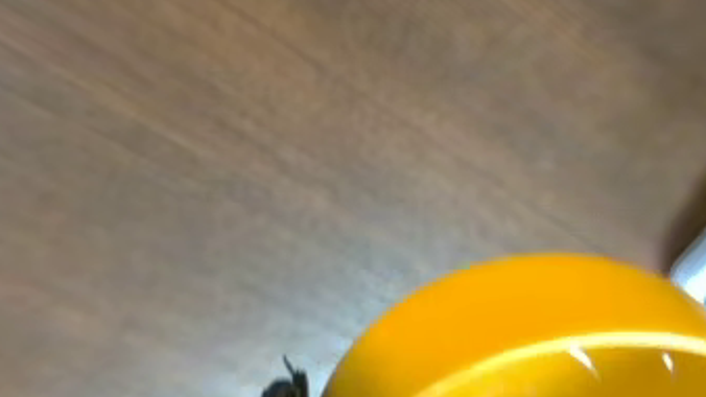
From where this photo was taken, how far away is the spot at pixel 351,155?
Its depth is about 208 millimeters.

What distance is the spot at pixel 372,251 from the camera at?
Roughly 222 millimeters from the viewpoint.

At what distance from the camera does the spot at pixel 182,44 appear?
Its depth is about 184 millimeters.

